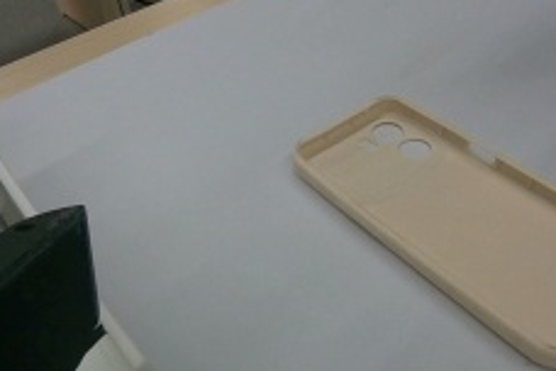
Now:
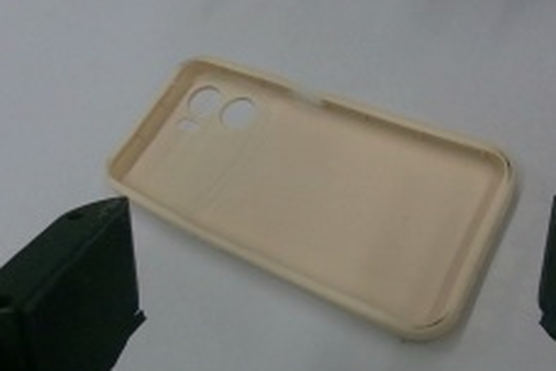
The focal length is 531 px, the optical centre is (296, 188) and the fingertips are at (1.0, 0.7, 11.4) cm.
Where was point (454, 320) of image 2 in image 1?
out of view
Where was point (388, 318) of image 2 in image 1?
[522, 331]
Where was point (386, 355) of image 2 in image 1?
[509, 368]
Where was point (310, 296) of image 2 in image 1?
[449, 298]
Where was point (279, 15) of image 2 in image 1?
[469, 93]
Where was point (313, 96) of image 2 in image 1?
[489, 155]
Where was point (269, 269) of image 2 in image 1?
[417, 266]
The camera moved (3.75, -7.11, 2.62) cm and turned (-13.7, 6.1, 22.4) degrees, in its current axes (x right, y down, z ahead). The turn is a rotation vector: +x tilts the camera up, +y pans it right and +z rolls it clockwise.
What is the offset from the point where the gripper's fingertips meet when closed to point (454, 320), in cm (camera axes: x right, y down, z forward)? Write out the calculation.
In image 1: out of view, so can't triangulate
Depth ~ 18.7 cm
Right of the camera = (x - centre x) * depth / focal length = (454 - 296) * 18.7 / 531 = 5.6 cm
Down from the camera = (y - centre y) * depth / focal length = (320 - 188) * 18.7 / 531 = 4.6 cm
From the fingertips = (right, down, depth) - fingertips = (5.6, 4.6, 18.7) - (1.0, 0.7, 11.4) = (4.6, 3.9, 7.3) cm
Is that point where the fingertips would close? no
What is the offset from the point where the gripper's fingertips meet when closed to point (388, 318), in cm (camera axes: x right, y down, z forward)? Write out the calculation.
In image 1: (522, 331)
Lens distortion: small
Without the rotation = (522, 331) rotated by (13.7, -6.1, -22.4) degrees = (467, 121)
Parallax in y = 121 - 318 = -197 px
Pixels from centre = 121 - 188 = -67 px
Depth = (focal length * move down - pixels from centre * move ahead) / parallax = (531 * (-7.11) - (-67) * 2.62) / (-197) = (-3775.41 - (-175.54)) / (-197) = -3599.87 / (-197) = 18.3 cm
Right of the camera = (x - centre x) * depth / focal length = (388 - 296) * 18.3 / 531 = 3.2 cm
Down from the camera = (y - centre y) * depth / focal length = (318 - 188) * 18.3 / 531 = 4.5 cm
From the fingertips = (right, down, depth) - fingertips = (3.2, 4.5, 18.3) - (1.0, 0.7, 11.4) = (2.2, 3.8, 6.9) cm
Is that point where the fingertips would close? no
